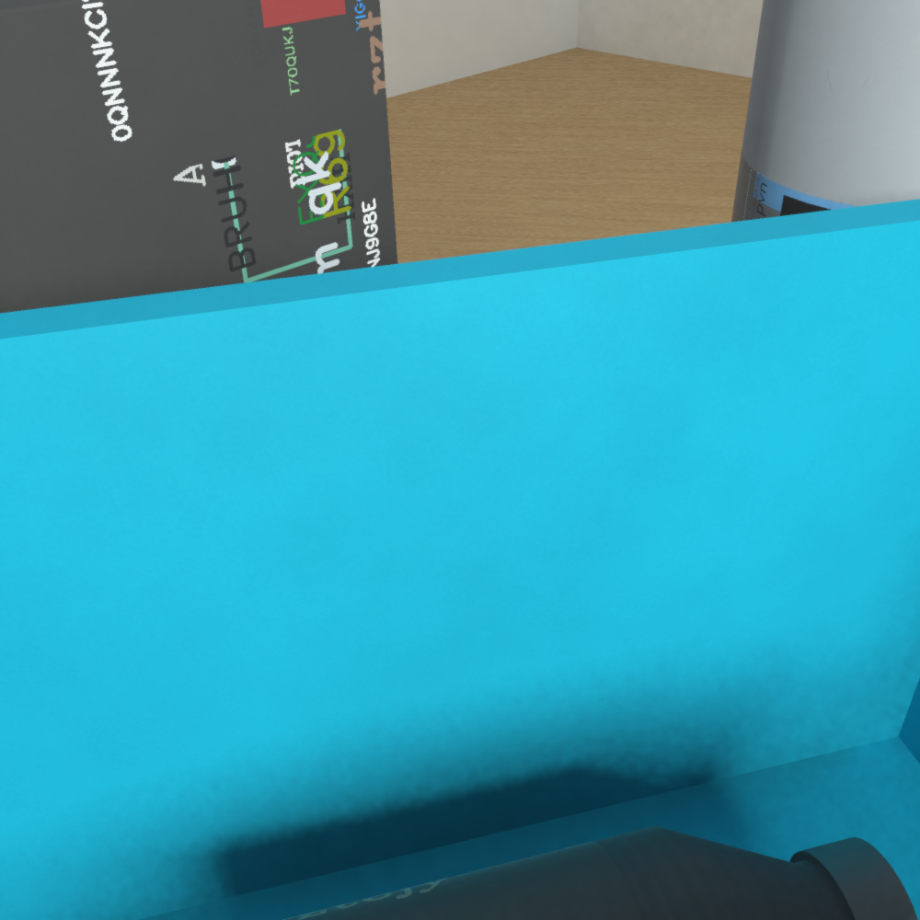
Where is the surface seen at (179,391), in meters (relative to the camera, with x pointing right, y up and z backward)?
(-0.049, 0.012, -0.166)

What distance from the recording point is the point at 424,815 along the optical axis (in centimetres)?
25.1

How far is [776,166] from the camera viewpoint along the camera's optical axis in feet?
0.807

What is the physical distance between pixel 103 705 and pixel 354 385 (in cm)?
9.2

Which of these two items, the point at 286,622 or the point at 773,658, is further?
the point at 773,658

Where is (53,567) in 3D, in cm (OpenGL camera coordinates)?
(-7.7, -2.0, -18.0)

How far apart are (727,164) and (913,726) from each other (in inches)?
109.46

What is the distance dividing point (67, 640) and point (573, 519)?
4.22 inches

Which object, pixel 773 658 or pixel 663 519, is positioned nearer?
pixel 663 519

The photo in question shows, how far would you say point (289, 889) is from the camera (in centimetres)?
25.2

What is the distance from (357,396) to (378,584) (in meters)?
0.047

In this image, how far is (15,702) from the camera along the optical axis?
0.196 metres

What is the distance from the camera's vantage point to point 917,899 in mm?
245

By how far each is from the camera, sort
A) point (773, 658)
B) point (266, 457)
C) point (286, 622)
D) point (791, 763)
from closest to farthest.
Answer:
point (266, 457) < point (286, 622) < point (773, 658) < point (791, 763)

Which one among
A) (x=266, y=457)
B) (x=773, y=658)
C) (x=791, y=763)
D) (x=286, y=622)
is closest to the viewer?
(x=266, y=457)

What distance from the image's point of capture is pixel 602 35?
4031 millimetres

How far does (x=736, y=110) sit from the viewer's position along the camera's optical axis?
3267mm

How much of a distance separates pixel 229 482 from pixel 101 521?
0.080 ft

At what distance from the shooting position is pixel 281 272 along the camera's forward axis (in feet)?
0.958

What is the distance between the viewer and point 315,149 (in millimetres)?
281

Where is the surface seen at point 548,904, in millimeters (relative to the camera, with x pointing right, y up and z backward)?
(17, -86, -183)

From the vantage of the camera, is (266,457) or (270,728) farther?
(270,728)

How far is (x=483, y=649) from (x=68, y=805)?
0.332 feet
